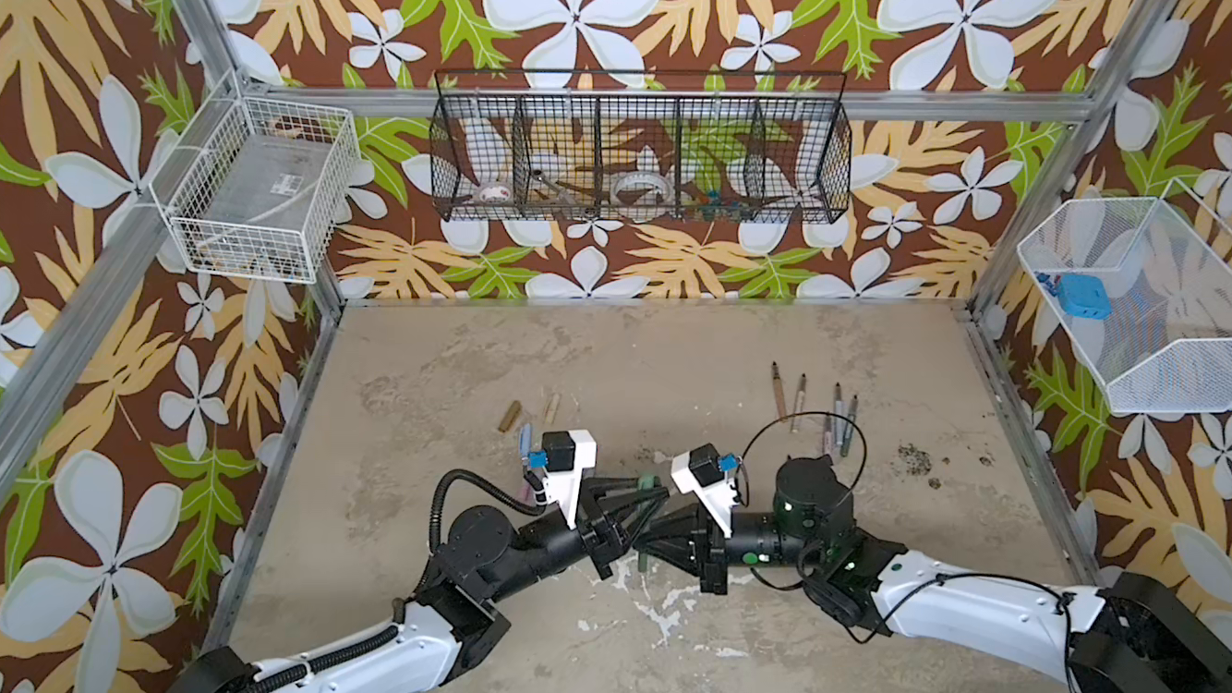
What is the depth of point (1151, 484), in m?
0.862
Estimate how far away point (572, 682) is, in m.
0.832
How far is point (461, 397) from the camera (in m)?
1.095
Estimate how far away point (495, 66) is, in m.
0.916
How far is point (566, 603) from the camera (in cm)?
89.4
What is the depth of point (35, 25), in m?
0.624
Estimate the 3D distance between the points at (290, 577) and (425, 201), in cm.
58.7
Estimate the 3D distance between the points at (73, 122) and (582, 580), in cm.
75.7
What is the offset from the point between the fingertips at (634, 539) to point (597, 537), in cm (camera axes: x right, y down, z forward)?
-3.6, -2.5, -9.2
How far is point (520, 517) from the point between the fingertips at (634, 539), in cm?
13.0
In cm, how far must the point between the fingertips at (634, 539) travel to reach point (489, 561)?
19.9
